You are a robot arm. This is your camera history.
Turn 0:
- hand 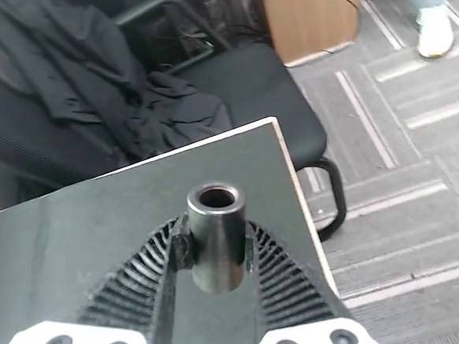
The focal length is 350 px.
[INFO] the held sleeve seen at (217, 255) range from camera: 13 cm
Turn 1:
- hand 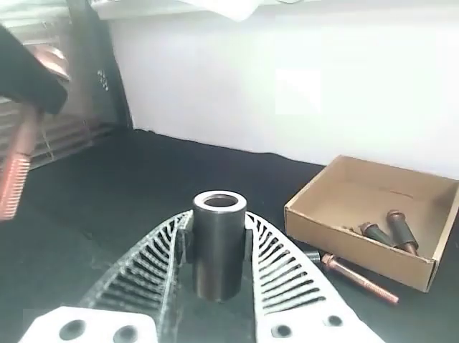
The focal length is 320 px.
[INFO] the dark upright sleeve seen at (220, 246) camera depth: 12 cm
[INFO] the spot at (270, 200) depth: 45 cm
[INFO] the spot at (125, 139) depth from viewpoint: 71 cm
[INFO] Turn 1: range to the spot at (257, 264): 10 cm
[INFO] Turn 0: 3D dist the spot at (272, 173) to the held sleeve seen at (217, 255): 26 cm
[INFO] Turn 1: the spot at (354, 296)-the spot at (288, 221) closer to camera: the spot at (354, 296)
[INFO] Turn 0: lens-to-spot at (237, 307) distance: 32 cm
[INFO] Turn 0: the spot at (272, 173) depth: 38 cm
